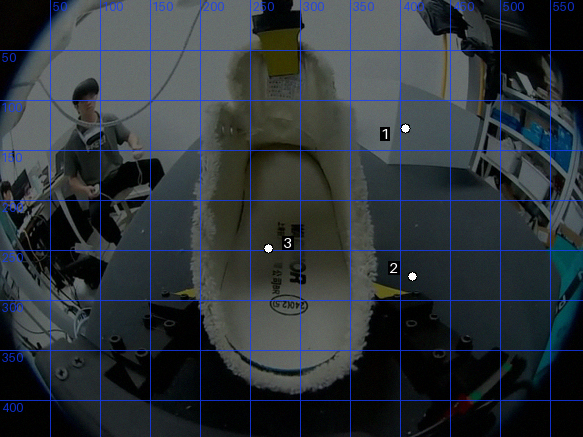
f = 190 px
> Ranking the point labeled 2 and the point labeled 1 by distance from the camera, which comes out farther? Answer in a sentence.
For the point labeled 2 versus the point labeled 1, the deeper object is the point labeled 1.
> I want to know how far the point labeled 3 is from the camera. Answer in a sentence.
Measured from the camera, the point labeled 3 is 0.107m away.
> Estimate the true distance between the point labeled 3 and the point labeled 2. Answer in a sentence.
Between the point labeled 3 and the point labeled 2, the distance is 0.108m.
